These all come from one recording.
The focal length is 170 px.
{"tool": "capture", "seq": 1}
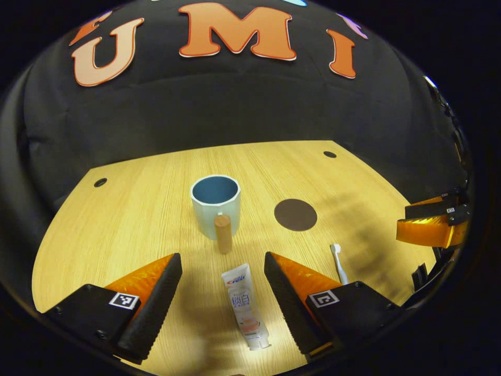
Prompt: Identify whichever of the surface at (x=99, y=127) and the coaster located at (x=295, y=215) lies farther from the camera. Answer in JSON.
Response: {"value": "surface at (x=99, y=127)"}

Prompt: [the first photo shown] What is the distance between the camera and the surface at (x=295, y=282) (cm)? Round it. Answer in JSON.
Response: {"value_cm": 9}

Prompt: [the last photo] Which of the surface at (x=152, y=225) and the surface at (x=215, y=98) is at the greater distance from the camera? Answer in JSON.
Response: {"value": "surface at (x=215, y=98)"}

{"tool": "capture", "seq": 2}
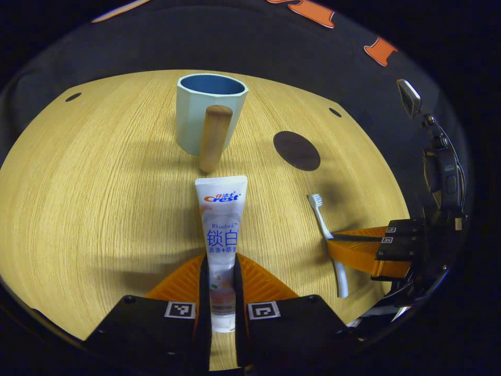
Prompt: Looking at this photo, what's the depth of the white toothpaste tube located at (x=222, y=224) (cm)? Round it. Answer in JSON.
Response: {"value_cm": 12}

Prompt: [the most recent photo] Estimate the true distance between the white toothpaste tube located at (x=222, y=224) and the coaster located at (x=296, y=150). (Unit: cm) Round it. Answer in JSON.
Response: {"value_cm": 18}

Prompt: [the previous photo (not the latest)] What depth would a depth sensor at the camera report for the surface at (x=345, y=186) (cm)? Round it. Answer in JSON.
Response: {"value_cm": 37}

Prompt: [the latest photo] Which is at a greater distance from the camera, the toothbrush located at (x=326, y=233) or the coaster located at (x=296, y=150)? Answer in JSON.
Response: {"value": "coaster"}

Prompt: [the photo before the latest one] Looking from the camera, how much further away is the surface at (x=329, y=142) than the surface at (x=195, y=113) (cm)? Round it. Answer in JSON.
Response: {"value_cm": 17}

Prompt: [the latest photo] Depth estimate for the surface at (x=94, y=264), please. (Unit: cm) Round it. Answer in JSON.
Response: {"value_cm": 8}

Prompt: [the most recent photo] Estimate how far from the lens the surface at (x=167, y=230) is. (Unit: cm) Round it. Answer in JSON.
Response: {"value_cm": 13}

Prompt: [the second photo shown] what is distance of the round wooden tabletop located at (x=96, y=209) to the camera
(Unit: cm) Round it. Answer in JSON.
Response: {"value_cm": 11}

